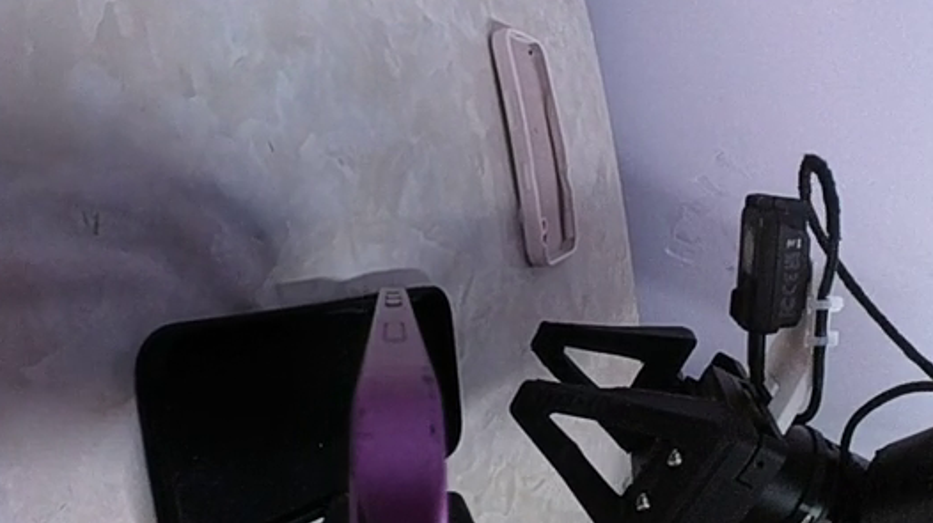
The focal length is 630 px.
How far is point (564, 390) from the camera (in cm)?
21.3
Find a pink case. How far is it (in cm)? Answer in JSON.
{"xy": [520, 61], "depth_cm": 40.5}
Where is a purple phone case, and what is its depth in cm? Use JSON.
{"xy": [398, 468], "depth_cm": 6.5}
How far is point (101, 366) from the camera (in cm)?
14.8
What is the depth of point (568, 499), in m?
0.394
